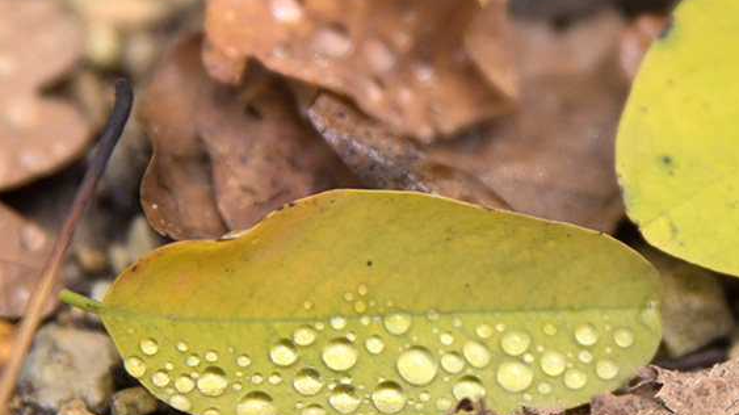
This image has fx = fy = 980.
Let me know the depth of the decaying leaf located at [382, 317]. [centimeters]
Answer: Depth: 6.7 centimeters.
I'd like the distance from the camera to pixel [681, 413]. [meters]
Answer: Close to 0.068 meters.
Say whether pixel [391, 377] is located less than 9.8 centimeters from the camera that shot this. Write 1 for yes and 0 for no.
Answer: 1
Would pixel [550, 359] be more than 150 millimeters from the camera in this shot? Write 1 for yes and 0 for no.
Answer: 0
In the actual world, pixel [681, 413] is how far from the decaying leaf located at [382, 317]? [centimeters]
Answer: About 2.2 centimeters, straight-line.
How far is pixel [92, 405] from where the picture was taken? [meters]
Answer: About 0.074 meters.
